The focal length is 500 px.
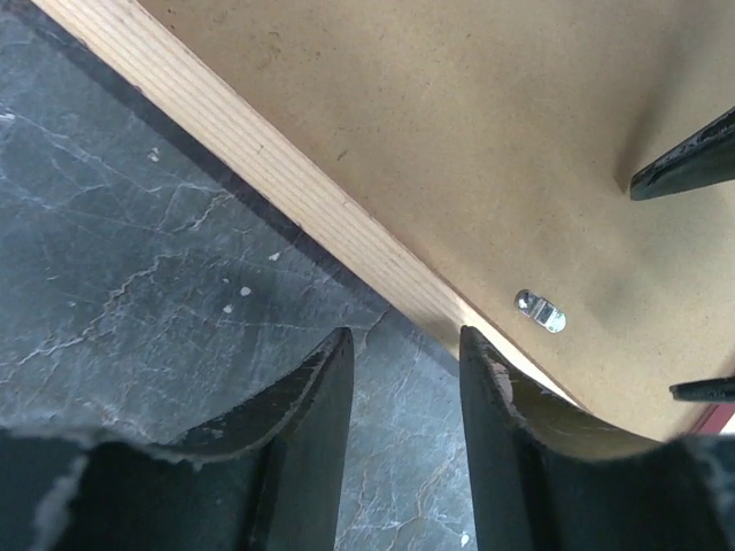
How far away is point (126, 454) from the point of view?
38 mm

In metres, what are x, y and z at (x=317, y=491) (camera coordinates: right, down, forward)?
(-0.009, 0.039, 0.090)

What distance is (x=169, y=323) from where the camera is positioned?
150mm

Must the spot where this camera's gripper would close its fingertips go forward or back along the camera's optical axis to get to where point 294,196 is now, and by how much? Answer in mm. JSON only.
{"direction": "back", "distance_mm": 18}

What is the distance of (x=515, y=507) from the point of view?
67mm

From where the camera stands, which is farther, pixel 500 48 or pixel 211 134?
pixel 500 48

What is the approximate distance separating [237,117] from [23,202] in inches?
2.40

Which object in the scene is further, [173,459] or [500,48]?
[500,48]

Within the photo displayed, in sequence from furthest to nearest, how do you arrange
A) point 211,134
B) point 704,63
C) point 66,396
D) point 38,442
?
point 704,63 > point 66,396 > point 211,134 > point 38,442

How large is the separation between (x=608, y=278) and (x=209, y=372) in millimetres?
140

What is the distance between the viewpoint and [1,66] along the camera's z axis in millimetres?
128

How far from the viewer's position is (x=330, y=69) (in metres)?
0.137

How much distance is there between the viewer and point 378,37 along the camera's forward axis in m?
0.138

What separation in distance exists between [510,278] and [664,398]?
0.311ft

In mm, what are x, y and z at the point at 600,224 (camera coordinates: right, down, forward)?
(82, -18, 169)

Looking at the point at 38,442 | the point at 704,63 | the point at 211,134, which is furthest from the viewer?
the point at 704,63

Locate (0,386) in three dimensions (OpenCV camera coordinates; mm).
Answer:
(-99, 30, 142)

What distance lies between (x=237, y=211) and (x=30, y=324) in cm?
6.2

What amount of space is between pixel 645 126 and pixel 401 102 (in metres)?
0.091

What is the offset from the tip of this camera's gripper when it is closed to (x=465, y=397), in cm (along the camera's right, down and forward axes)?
(1.5, 1.3, -2.0)

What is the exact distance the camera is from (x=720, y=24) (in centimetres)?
17.2

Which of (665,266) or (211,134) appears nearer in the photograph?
(211,134)

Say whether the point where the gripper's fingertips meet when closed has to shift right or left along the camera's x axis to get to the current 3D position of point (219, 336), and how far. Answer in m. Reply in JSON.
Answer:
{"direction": "left", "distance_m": 0.055}

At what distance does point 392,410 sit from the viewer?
17.4 centimetres

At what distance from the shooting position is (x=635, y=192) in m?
0.161

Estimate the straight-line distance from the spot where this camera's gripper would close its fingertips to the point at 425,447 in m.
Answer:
0.055

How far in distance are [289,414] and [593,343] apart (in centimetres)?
13.5
